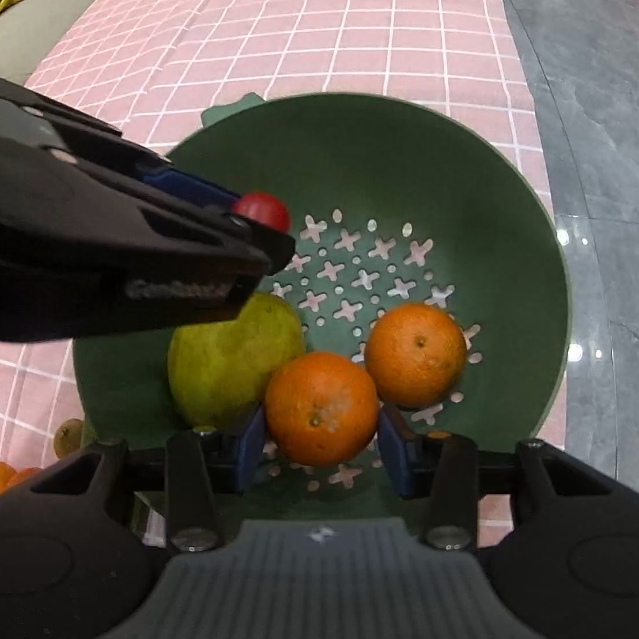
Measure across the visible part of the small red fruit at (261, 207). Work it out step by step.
Real size ≈ 2.3 cm
Edge pixels: (239, 198), (289, 219)
Size in the image = √((289 − 239)² + (219 − 198)²) = 54 px
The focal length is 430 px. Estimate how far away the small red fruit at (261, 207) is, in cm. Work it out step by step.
Depth = focal length × real size ÷ size in the image = 430 × 2.3 ÷ 54 = 18.3 cm
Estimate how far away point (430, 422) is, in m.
0.20
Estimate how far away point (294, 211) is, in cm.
24.4
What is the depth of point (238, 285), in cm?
10.3
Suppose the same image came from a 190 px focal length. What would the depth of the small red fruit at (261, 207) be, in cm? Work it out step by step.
Depth = focal length × real size ÷ size in the image = 190 × 2.3 ÷ 54 = 8.1 cm
